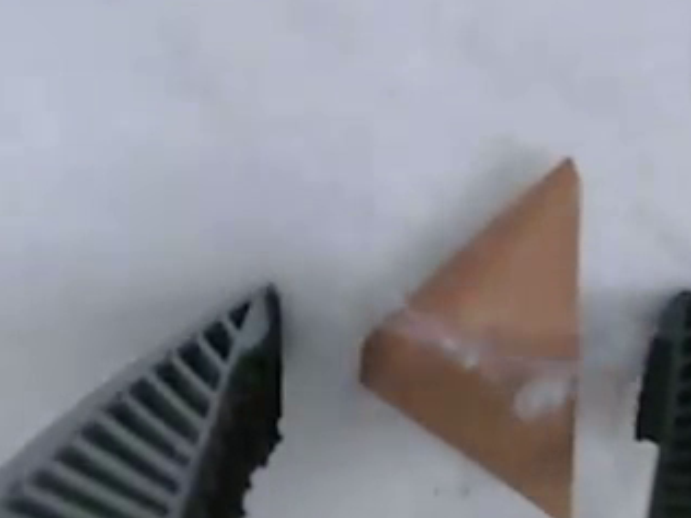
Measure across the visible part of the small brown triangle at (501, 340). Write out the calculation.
Real span ≈ 2.6 cm
Endpoints: (366, 339), (578, 342)
Apparent span = sqrt((578 - 366)^2 + (342 - 339)^2) = 212 px
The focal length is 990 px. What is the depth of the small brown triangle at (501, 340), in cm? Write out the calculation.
Depth = focal length * real span / apparent span = 990 * 2.6 / 212 = 12.1 cm
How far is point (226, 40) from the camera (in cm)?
10.2
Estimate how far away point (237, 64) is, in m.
0.103
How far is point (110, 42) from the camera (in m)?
0.102
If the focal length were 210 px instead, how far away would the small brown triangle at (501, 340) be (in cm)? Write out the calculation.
Depth = focal length * real span / apparent span = 210 * 2.6 / 212 = 2.6 cm
